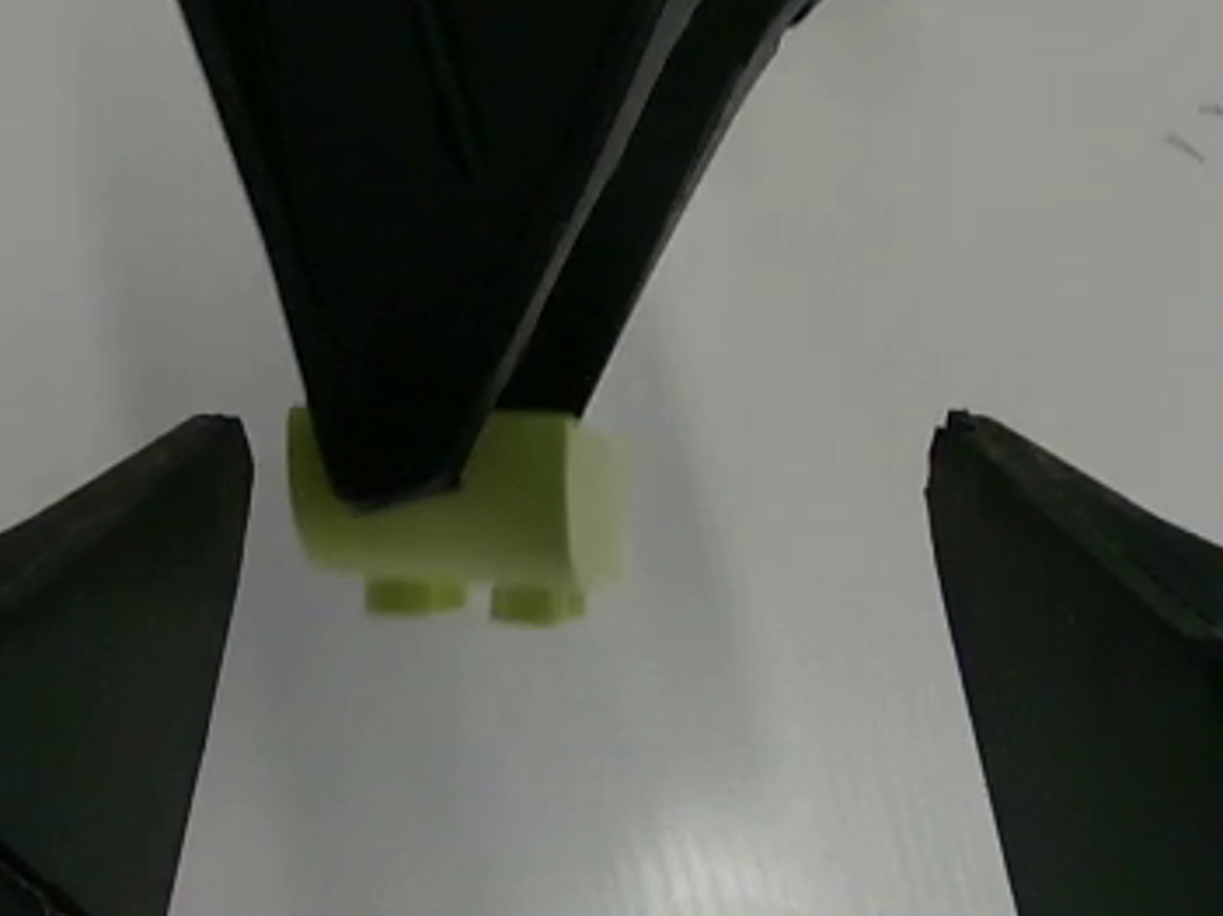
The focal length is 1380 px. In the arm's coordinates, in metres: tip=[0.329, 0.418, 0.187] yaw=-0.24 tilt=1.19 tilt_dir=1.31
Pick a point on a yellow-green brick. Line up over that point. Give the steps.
Yellow-green brick: pixel (482, 541)
Where the gripper would land: (582, 466)
Gap right in the image: about -0.011 m
Gap up in the image: about -0.008 m
Image right, in the arm's axes = (cos(yaw), sin(yaw)) = (cos(-0.24), sin(-0.24)) = (0.971, -0.238)
Image up, in the arm's axes = (-sin(yaw), cos(yaw)) = (0.238, 0.971)
Move = gap right * image right + gap up * image up = -0.011 * (0.971, -0.238) + (-0.008) * (0.238, 0.971) = (-0.013, -0.005) m
Goal = tip + move = (0.329, 0.418) + (-0.013, -0.005) = (0.316, 0.413) m
Length of the move = sqrt((-0.013)^2 + (-0.005)^2) = 0.014 m
Lined up already (within 0.02 m)? 0.014 < 0.02, so yes
